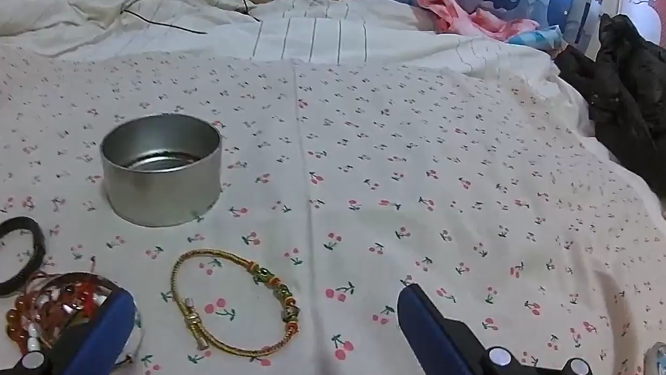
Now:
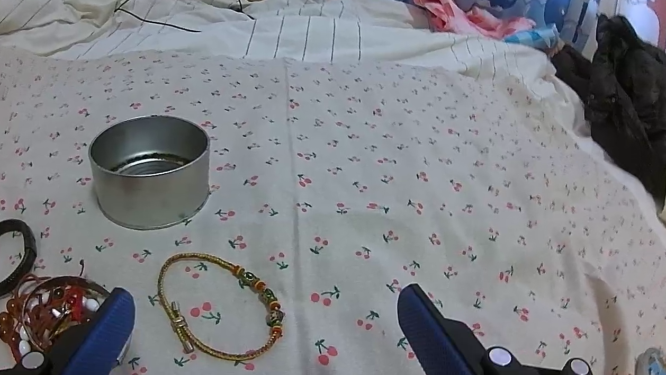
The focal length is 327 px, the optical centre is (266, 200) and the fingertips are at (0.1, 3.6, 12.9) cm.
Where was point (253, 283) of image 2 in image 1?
[267, 279]
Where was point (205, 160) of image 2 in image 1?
[217, 158]
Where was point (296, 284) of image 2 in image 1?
[311, 280]
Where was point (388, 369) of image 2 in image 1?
[404, 363]
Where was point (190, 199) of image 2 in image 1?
[203, 197]
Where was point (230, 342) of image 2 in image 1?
[245, 338]
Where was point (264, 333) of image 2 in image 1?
[280, 329]
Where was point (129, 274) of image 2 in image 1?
[141, 271]
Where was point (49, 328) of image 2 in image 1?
[60, 325]
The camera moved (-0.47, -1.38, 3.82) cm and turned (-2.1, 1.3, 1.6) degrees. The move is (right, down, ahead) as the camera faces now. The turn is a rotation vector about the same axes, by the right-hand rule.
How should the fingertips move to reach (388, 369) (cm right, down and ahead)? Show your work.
Same point in image 1: (404, 363)
Lens distortion: too large to triangulate
Depth ≈ 15.4 cm
Right of the camera ≈ 6.8 cm
Down from the camera ≈ 9.4 cm
Offset = (right, down, depth) - fingertips = (6.8, 9.4, 15.4) - (0.1, 3.6, 12.9) = (6.7, 5.8, 2.5) cm
If I closed now, would that point be between the fingertips? no
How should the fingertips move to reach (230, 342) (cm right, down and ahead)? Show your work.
Same point in image 1: (245, 338)
Lens distortion: too large to triangulate
Depth ≈ 17.5 cm
Right of the camera ≈ -2.1 cm
Down from the camera ≈ 8.2 cm
Offset = (right, down, depth) - fingertips = (-2.1, 8.2, 17.5) - (0.1, 3.6, 12.9) = (-2.2, 4.6, 4.6) cm
If I closed now, would that point be between the fingertips? no
